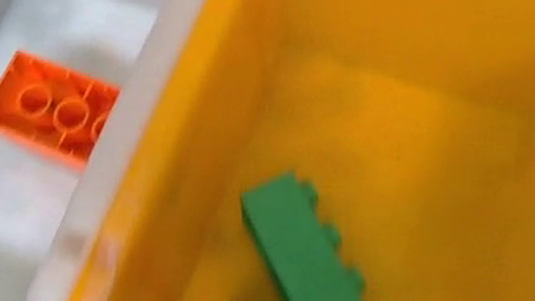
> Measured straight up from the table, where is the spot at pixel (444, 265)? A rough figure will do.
0cm.
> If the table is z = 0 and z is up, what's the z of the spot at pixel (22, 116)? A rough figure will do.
2cm.
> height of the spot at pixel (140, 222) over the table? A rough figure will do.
8cm.
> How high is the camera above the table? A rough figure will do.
22cm.
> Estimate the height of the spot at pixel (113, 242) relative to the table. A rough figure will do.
8cm.
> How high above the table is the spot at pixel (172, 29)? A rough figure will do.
8cm.
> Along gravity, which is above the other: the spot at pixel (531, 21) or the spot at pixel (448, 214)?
The spot at pixel (531, 21).
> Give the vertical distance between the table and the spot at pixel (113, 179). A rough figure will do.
8cm.
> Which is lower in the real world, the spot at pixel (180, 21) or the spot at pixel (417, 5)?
The spot at pixel (417, 5).
